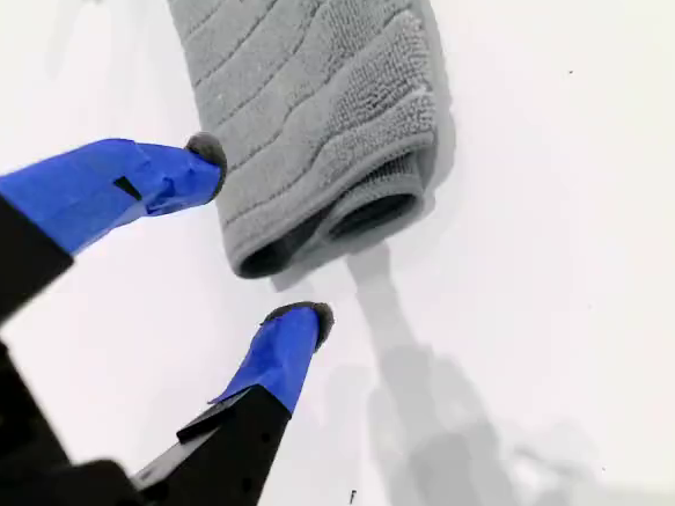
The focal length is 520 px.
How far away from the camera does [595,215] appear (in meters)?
0.135

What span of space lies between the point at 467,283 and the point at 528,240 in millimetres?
23

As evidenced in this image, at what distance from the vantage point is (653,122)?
0.125 metres

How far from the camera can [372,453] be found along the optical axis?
6.99 inches

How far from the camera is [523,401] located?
0.483 feet

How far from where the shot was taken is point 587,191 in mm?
136

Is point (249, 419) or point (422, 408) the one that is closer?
point (249, 419)

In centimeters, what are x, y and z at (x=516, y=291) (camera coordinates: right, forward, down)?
(5.2, 15.0, 1.1)

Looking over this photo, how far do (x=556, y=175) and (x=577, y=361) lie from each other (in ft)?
0.165

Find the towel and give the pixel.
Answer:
[318, 107]

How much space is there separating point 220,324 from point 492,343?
0.402ft

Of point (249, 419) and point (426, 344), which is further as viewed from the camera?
point (426, 344)

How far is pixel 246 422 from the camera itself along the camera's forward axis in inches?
3.59

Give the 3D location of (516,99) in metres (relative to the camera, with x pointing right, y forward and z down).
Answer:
(0.051, 0.149, -0.044)

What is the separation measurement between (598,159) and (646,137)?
0.040ft

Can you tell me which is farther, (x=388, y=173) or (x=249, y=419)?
(x=388, y=173)

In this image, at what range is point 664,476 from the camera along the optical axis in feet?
0.397

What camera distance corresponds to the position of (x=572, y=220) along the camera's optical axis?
0.455ft
